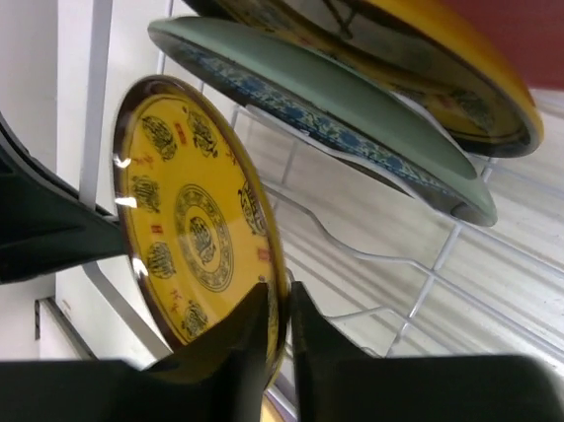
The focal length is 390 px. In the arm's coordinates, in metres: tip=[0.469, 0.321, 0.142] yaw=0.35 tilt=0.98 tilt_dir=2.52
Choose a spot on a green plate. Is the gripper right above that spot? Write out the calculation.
Green plate: pixel (321, 100)
Where the gripper would land: (403, 253)
Error right in the picture ~ 0.040 m (measured parallel to the ground, though from here the point appears left of the landing spot)
Error up in the picture ~ 0.060 m
Picture right, in the arm's axes = (cos(yaw), sin(yaw)) = (cos(0.35), sin(0.35)) = (0.939, 0.343)
Picture up, in the arm's axes = (-sin(yaw), cos(yaw)) = (-0.343, 0.939)
Move = error right * picture right + error up * picture up = 0.040 * (0.939, 0.343) + 0.060 * (-0.343, 0.939) = (0.017, 0.070) m
Goal = tip + move = (0.469, 0.321) + (0.017, 0.070) = (0.486, 0.391) m
Length of the move = sqrt(0.017**2 + 0.070**2) = 0.072 m
Lined up (within 0.02 m)? 0.072 >= 0.02, so no
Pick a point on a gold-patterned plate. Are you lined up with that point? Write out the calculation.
Gold-patterned plate: pixel (199, 222)
Where the gripper would land: (403, 253)
Error right in the picture ~ -0.050 m
Error up in the picture ~ 0.024 m
Picture right, in the arm's axes = (cos(yaw), sin(yaw)) = (cos(0.35), sin(0.35)) = (0.939, 0.343)
Picture up, in the arm's axes = (-sin(yaw), cos(yaw)) = (-0.343, 0.939)
Move = error right * picture right + error up * picture up = -0.050 * (0.939, 0.343) + 0.024 * (-0.343, 0.939) = (-0.055, 0.005) m
Goal = tip + move = (0.469, 0.321) + (-0.055, 0.005) = (0.414, 0.326) m
Length of the move = sqrt((-0.055)**2 + 0.005**2) = 0.055 m
Lined up (within 0.02 m)? 0.055 >= 0.02, so no
